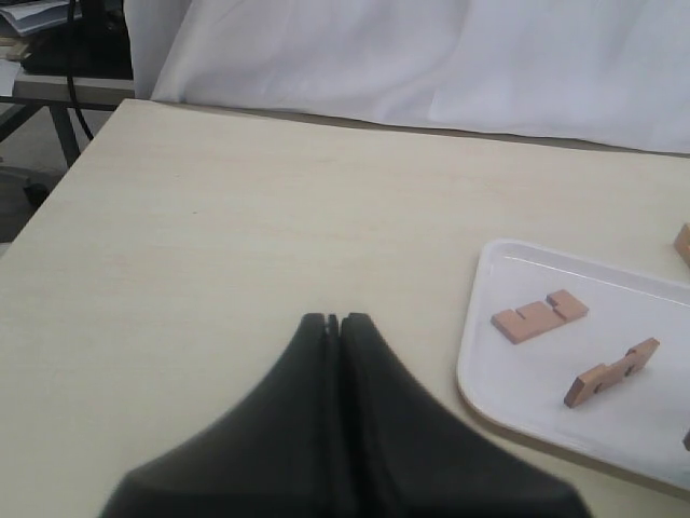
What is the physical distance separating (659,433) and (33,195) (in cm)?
157.4

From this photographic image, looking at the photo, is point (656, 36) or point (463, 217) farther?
point (656, 36)

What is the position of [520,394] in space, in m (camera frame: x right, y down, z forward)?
(0.109, 0.098, 0.330)

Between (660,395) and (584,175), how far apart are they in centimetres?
30.7

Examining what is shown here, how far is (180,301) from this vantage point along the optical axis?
0.387 meters

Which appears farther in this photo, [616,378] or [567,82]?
[567,82]

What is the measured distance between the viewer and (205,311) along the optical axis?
38.0 centimetres

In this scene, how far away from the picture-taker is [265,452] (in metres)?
0.063

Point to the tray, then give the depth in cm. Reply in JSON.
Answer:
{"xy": [481, 362], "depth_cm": 35.1}

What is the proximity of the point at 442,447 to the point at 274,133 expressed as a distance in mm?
579

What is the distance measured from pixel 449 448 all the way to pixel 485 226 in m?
0.445

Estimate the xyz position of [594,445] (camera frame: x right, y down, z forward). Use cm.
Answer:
(14.1, 11.8, 30.1)

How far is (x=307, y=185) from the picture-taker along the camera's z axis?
0.533 metres

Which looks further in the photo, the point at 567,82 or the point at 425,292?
the point at 567,82

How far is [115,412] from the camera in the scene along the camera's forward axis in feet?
1.003

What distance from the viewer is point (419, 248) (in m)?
0.458

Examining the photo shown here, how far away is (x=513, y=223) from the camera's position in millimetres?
502

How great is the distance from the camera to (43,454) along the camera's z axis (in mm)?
281
